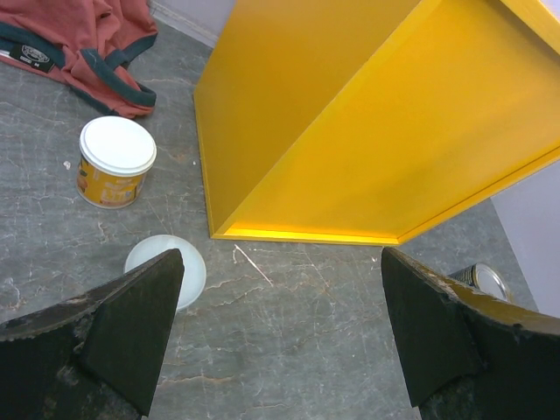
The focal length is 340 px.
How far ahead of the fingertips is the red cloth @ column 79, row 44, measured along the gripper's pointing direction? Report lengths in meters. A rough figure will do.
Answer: 0.31 meters from the fingertips.
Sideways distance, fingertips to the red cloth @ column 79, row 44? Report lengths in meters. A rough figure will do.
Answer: I'd say 0.23 meters to the left.
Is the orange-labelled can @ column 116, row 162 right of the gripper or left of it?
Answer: Going by the photo, left.
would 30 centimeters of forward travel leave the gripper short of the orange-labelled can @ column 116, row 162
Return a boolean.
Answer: False
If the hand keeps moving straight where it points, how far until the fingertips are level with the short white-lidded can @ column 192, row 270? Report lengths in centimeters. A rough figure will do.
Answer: Estimated 7 centimeters.
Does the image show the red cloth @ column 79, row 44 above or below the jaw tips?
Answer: In the image, the red cloth @ column 79, row 44 is above the jaw tips.
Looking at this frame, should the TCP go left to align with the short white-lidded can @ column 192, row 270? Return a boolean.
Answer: True
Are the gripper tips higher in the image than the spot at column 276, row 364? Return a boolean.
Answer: True.
